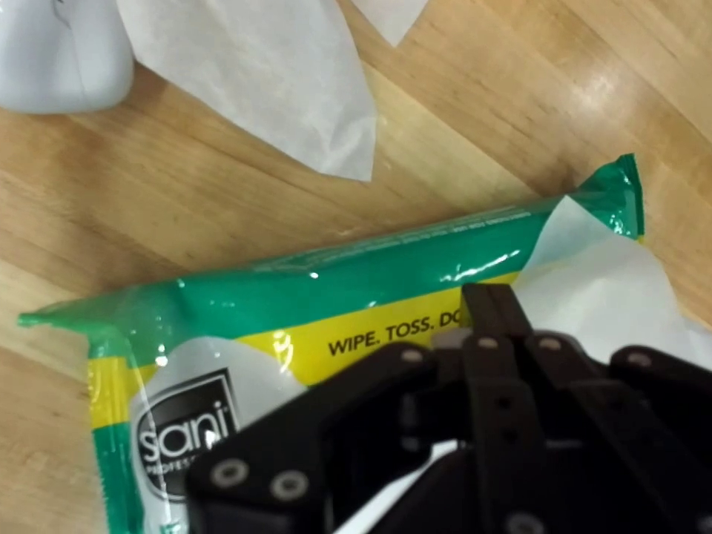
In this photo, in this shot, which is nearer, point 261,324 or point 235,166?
point 261,324

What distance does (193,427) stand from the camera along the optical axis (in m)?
0.165

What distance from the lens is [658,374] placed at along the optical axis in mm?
111

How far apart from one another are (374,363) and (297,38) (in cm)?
13.2

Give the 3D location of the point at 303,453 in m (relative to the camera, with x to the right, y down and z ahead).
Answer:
(-0.009, 0.031, 0.091)

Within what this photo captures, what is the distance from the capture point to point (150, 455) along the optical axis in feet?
0.537

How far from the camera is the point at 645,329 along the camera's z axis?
0.190m

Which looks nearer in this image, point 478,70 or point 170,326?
point 170,326

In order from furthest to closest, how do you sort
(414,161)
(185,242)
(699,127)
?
(699,127) → (414,161) → (185,242)

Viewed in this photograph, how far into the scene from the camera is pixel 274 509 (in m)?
0.087

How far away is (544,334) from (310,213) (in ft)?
0.386

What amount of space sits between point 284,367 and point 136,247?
7.6 cm

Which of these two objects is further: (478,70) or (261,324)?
(478,70)

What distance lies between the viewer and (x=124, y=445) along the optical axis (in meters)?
0.165

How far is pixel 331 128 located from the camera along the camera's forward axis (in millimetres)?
211

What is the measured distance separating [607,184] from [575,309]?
68 mm

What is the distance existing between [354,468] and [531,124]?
0.624 feet

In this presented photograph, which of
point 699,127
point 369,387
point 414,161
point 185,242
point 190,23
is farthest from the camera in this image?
point 699,127

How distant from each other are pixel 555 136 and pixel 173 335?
18.5 centimetres

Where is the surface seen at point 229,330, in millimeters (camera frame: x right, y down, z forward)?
(-39, 20, 173)

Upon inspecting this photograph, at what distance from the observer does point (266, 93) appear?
198mm

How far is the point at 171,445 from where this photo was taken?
0.538 ft

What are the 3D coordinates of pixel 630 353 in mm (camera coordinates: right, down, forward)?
(62, 20, 119)
